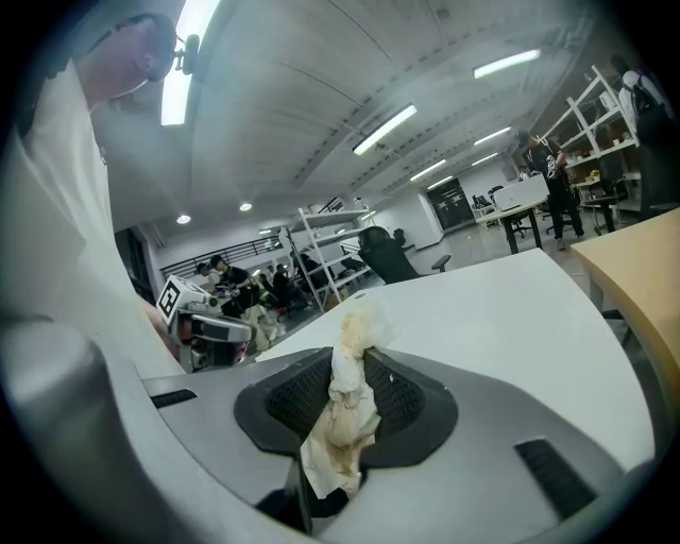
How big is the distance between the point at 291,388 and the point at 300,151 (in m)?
3.079

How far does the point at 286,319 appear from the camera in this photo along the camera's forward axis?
132.69 inches

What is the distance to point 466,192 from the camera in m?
4.615

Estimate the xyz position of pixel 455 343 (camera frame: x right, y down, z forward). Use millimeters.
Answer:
(170, 114, 211)

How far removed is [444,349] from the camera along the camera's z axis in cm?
21.3

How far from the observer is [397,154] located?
3.322 meters

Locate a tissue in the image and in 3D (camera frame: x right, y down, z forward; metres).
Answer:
(345, 409), at (0.000, 0.093, 0.088)

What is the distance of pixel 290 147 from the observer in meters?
2.071

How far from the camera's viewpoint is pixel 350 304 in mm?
703

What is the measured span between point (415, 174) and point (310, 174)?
11.952 ft

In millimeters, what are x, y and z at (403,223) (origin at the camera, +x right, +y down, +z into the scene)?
(2040, -1698, 5475)

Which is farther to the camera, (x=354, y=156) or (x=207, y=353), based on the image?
(x=354, y=156)

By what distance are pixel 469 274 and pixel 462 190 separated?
6455mm

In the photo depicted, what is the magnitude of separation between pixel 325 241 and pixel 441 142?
4065 millimetres

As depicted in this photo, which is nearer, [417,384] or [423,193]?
[417,384]

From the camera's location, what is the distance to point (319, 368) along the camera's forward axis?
0.088 m

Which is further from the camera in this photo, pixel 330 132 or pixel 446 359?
pixel 330 132

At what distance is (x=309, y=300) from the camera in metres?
3.522
